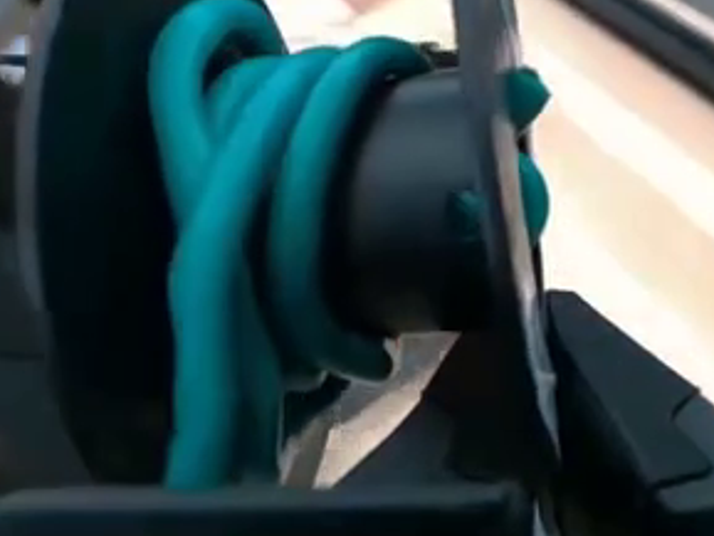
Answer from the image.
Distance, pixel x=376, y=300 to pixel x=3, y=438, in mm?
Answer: About 50mm.
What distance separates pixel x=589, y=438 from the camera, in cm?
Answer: About 7.5cm.
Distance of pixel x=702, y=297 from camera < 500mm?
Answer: Yes.
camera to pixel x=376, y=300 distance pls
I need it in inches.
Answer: About 3.6in.
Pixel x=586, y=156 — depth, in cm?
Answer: About 39.0cm.
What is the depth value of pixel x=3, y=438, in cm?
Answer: About 10.6cm.
